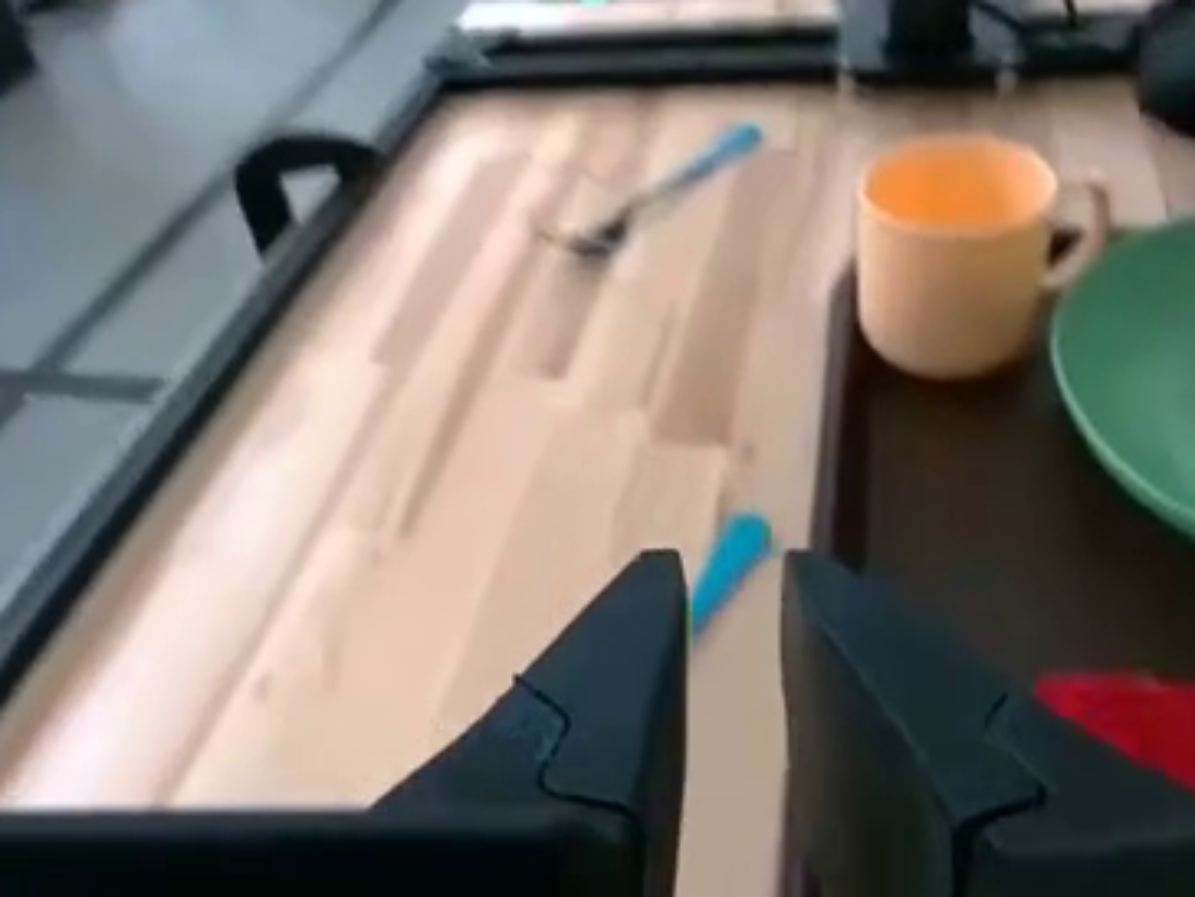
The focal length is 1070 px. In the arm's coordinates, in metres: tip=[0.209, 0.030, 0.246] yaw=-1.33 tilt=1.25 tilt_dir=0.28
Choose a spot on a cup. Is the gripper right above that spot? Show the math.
Cup: pixel (956, 188)
Going straight down, the gripper lands: below the picture
Error right in the picture ≈ 0.118 m
Error up in the picture ≈ 0.389 m
Picture right, in the arm's axes = (cos(yaw), sin(yaw)) = (cos(-1.33), sin(-1.33)) = (0.238, -0.971)
Picture up, in the arm's axes = (-sin(yaw), cos(yaw)) = (0.971, 0.238)
Move = error right · picture right + error up · picture up = 0.118 · (0.238, -0.971) + 0.389 · (0.971, 0.238) = (0.406, -0.022) m
Goal = tip + move = (0.209, 0.030) + (0.406, -0.022) = (0.615, 0.008) m
Length of the move = √(0.406² + (-0.022)²) = 0.407 m
Lined up (within 0.02 m)? 0.407 ≥ 0.02, so no
